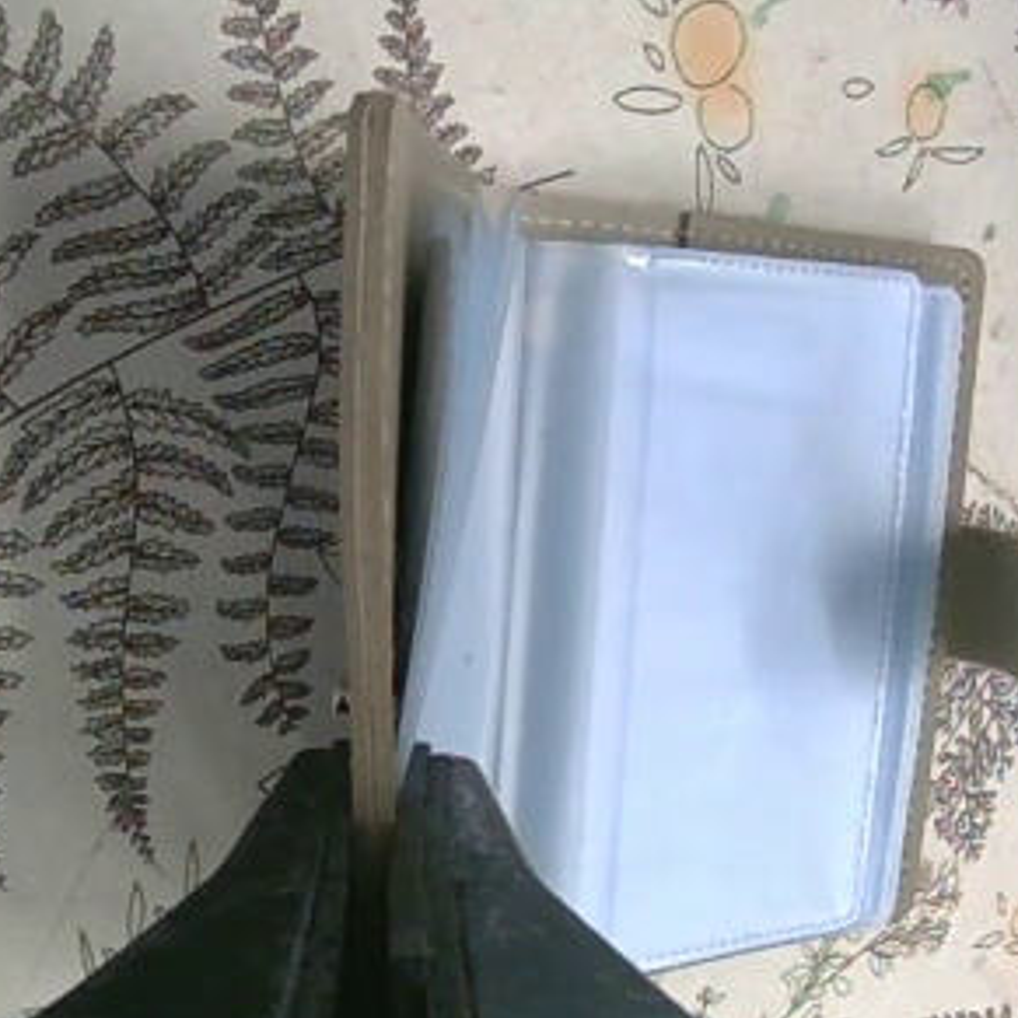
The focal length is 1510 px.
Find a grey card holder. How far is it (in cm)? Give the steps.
Location: (673, 575)
Edges: (706, 218), (706, 956)
Apparent size = 956 - 218 = 738 px
True size ≈ 10.3 cm
Distance = focal length · true size / apparent size = 1510 · 10.3 / 738 = 21.1 cm
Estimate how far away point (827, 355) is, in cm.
20.7
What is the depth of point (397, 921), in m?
0.098
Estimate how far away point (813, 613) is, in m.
0.214
